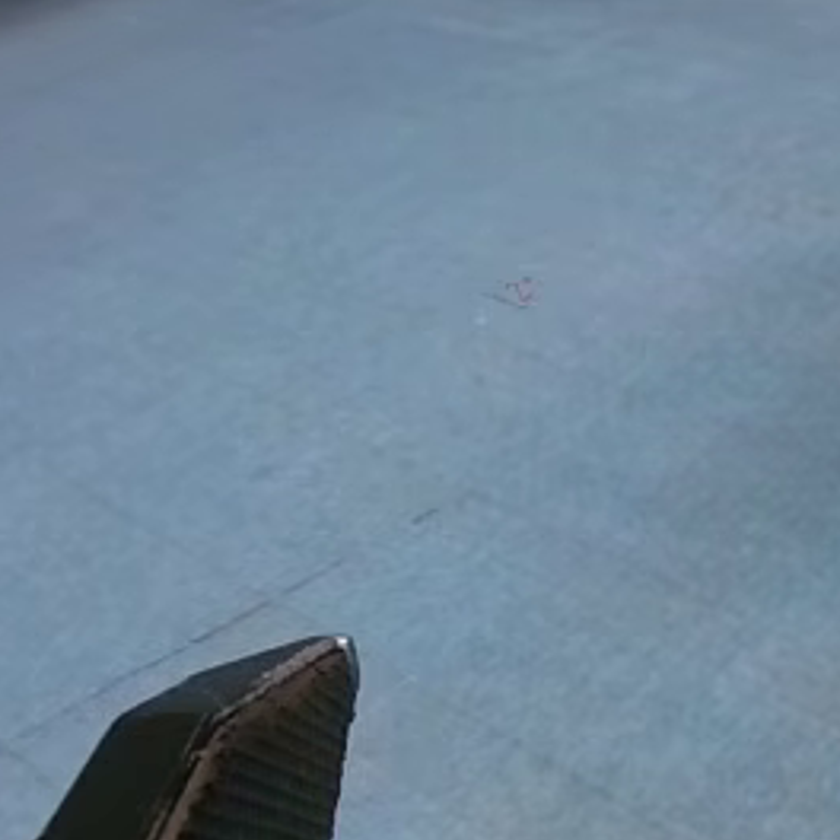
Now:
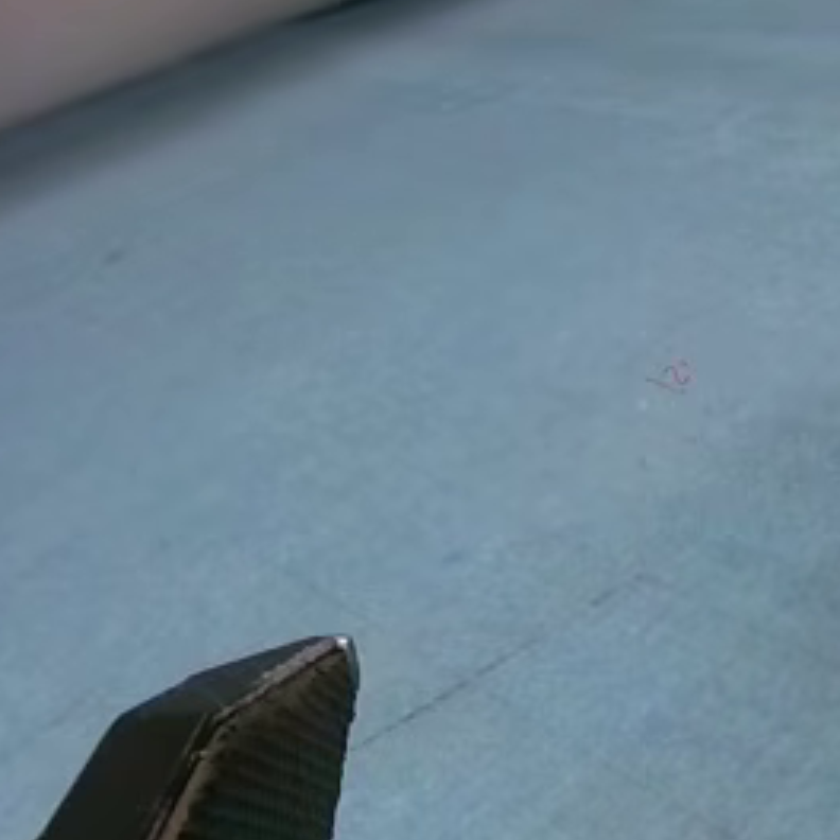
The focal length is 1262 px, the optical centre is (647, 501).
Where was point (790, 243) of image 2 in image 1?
[644, 165]
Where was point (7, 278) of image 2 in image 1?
out of view
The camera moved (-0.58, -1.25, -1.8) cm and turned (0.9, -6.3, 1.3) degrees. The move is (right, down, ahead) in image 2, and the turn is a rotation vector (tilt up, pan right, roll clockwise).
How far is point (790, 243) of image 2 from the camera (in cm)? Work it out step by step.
Same point in image 1: (644, 165)
Lens distortion: small
Without the rotation = (644, 165) rotated by (-0.9, 6.3, -1.3) degrees = (776, 183)
Shift in y = 183 − 243 = -60 px
Pixels from centre = 183 − 501 = -318 px
Depth = (focal length × move down − pixels from centre × move ahead) ÷ shift = (1262 × (-1.25) − (-318) × (-1.8)) ÷ (-60) = (-1577.5 − 572.4) ÷ (-60) = -2149.9 ÷ (-60) = 35.8 cm
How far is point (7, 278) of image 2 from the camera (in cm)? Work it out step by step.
Same point in image 1: out of view, so can't triangulate
Depth by eye ≈ 41.5 cm
